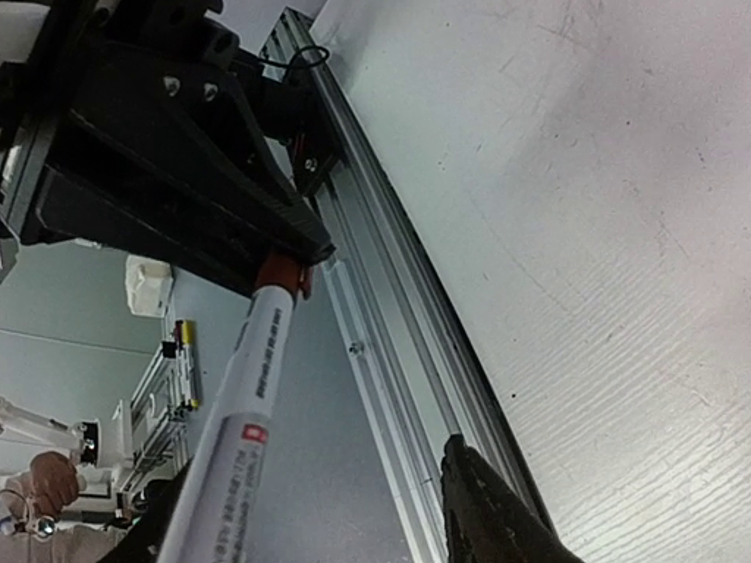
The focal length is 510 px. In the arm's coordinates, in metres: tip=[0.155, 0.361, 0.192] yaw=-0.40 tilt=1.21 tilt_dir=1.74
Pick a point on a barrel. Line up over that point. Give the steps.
Barrel: pixel (239, 411)
Going straight down, the gripper lands at: (666, 424)
Offset right in the image ≈ 0.008 m, after correcting for the viewing angle (in raw pixels, the point is left of the landing spot)
Offset up in the image ≈ 0.012 m
Image right, in the arm's axes = (cos(yaw), sin(yaw)) = (cos(-0.40), sin(-0.40)) = (0.921, -0.389)
Image up, in the arm's axes = (-sin(yaw), cos(yaw)) = (0.389, 0.921)
Move = offset right * image right + offset up * image up = 0.008 * (0.921, -0.389) + 0.012 * (0.389, 0.921) = (0.012, 0.008) m
Target = tip + move = (0.155, 0.361) + (0.012, 0.008) = (0.167, 0.369) m
Length of the move = sqrt(0.012^2 + 0.008^2) = 0.014 m
Lined up to begin with (within 0.02 m)? 0.014 < 0.02, so yes
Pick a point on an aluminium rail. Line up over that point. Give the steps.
Aluminium rail: pixel (386, 308)
Going straight down, the gripper lands at: (666, 424)
Offset right in the image ≈ -0.196 m
Offset up in the image ≈ 0.110 m
Image right, in the arm's axes = (cos(yaw), sin(yaw)) = (cos(-0.40), sin(-0.40)) = (0.921, -0.389)
Image up, in the arm's axes = (-sin(yaw), cos(yaw)) = (0.389, 0.921)
Move = offset right * image right + offset up * image up = -0.196 * (0.921, -0.389) + 0.110 * (0.389, 0.921) = (-0.138, 0.178) m
Target = tip + move = (0.155, 0.361) + (-0.138, 0.178) = (0.017, 0.539) m
Length of the move = sqrt((-0.138)^2 + 0.178^2) = 0.225 m
Lined up to begin with (within 0.02 m)? 0.225 >= 0.02, so no
